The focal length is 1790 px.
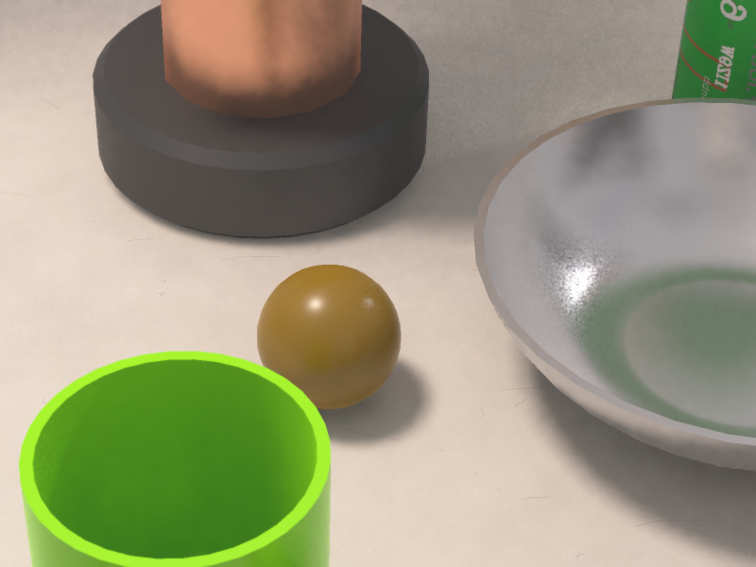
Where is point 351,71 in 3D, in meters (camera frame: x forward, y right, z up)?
(0.607, -0.009, 0.072)

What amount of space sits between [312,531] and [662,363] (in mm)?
194

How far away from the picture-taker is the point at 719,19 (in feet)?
1.989

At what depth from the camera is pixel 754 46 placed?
60.2cm

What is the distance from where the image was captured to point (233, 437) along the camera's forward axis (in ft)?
1.416

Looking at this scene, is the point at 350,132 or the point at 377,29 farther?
the point at 377,29

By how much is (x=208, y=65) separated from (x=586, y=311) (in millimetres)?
147

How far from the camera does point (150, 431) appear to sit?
43.1cm

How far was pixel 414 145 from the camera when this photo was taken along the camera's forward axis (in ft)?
2.012

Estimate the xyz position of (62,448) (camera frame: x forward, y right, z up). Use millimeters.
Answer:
(412, -73, -38)

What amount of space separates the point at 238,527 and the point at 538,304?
14.2 centimetres

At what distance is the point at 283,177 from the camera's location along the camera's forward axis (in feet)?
1.904

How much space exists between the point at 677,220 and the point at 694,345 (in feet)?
0.179

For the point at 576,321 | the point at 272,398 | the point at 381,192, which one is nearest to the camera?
the point at 272,398

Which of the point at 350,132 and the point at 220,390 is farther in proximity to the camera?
the point at 350,132

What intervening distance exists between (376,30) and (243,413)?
0.248m

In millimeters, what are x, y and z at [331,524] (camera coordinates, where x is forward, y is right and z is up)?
(500, -13, -67)

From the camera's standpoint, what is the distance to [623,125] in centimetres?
59.0

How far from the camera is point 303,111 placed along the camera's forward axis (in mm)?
597

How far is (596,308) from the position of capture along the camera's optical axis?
0.569 metres

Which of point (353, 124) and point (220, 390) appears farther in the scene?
point (353, 124)

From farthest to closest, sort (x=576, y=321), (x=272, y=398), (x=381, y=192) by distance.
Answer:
(x=381, y=192)
(x=576, y=321)
(x=272, y=398)

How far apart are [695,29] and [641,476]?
7.09 inches
